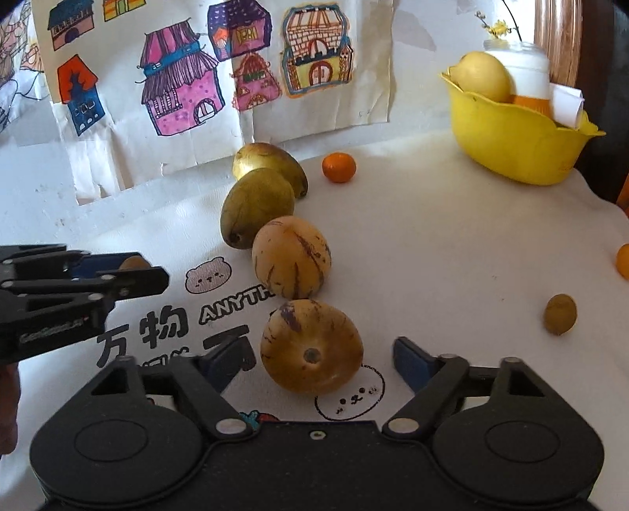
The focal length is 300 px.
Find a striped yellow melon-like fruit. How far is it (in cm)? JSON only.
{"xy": [311, 346], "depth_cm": 12.8}
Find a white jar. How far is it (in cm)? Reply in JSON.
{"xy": [527, 71], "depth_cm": 18.6}
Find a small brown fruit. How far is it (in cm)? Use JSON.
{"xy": [560, 313], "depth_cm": 14.4}
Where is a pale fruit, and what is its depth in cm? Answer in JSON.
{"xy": [482, 77], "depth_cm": 19.5}
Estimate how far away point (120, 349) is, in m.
0.173
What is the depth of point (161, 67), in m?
0.189
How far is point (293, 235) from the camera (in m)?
0.166
